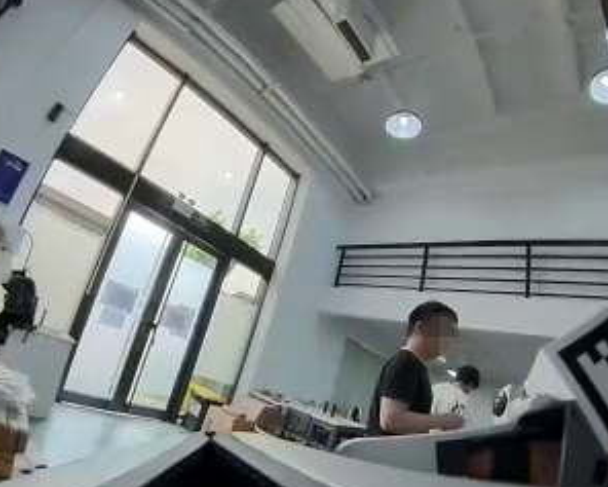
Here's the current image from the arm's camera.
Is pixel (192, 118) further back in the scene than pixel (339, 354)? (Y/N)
N
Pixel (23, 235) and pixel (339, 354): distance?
18.0 feet
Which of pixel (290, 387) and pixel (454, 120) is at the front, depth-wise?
pixel (290, 387)
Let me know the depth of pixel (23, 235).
6.1 feet
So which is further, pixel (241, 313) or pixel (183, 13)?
pixel (241, 313)
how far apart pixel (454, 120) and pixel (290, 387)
17.5 feet
